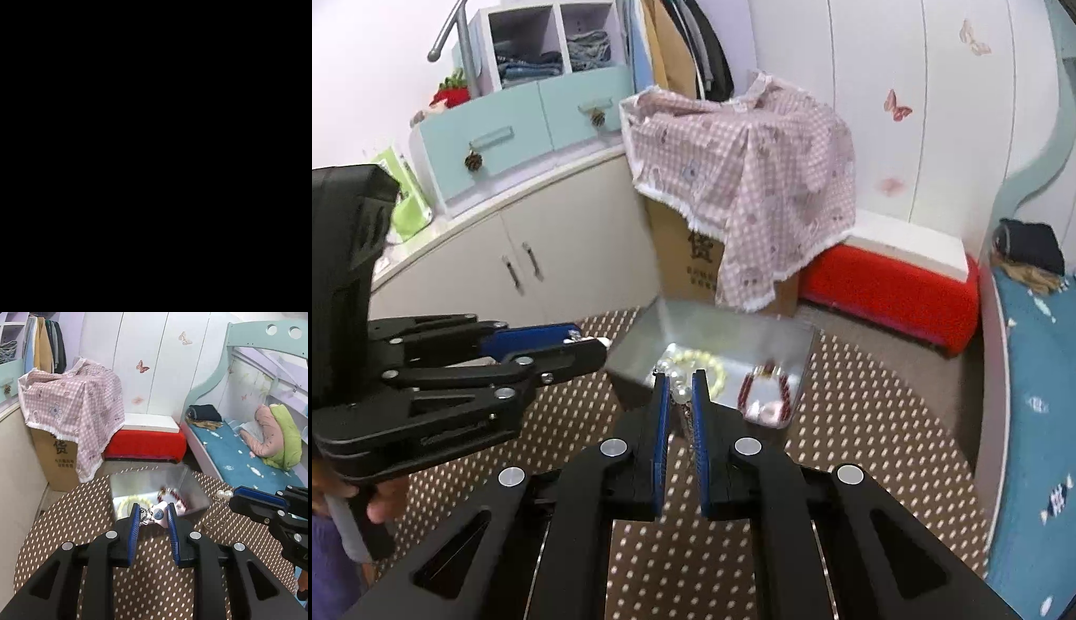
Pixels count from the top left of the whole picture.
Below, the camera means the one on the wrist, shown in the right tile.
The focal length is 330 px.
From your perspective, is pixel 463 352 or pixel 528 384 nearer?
pixel 528 384

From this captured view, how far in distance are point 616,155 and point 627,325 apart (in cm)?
77.6

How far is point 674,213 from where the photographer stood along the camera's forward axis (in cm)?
103.6

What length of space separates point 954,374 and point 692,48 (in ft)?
5.494

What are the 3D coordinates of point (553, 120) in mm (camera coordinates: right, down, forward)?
(-418, -579, 801)

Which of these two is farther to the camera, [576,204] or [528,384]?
[576,204]

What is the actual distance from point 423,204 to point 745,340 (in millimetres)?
986

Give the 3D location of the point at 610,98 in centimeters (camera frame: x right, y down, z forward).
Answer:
(-27.5, -72.0, 91.5)

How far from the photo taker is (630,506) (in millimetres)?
62

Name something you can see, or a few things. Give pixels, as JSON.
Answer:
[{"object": "red bracelet", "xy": [769, 384]}, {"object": "pearl chain", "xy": [682, 391]}, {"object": "yellow bracelet", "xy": [711, 365]}]

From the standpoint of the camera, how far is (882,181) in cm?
118.1

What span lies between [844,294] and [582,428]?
1217 millimetres

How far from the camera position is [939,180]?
1.005 m

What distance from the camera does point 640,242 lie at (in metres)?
1.154

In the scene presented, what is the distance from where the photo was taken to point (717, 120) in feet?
2.542

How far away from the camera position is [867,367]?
0.286 meters

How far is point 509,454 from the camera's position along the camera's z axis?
247 mm

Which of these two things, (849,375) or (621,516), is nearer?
(621,516)
